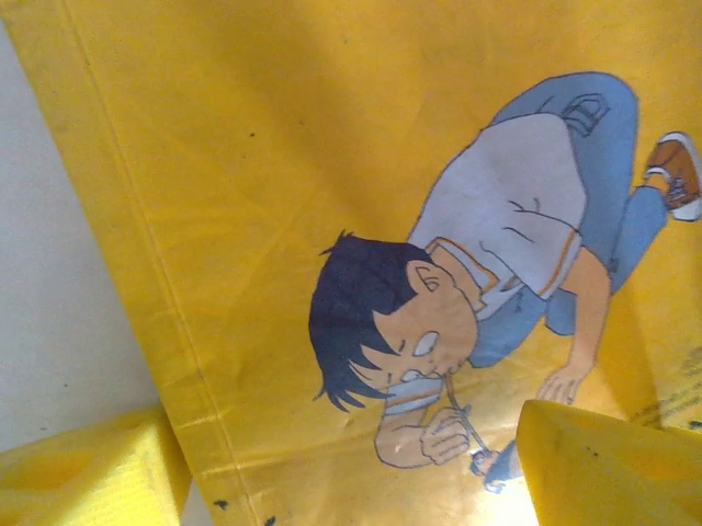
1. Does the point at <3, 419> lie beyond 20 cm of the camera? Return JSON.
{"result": false}
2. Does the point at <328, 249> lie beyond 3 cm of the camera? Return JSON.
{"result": true}
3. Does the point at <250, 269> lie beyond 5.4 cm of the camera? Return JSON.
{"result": true}
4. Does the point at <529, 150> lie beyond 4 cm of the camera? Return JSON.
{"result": true}
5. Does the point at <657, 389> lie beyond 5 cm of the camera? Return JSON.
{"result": true}
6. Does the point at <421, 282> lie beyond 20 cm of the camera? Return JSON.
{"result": false}
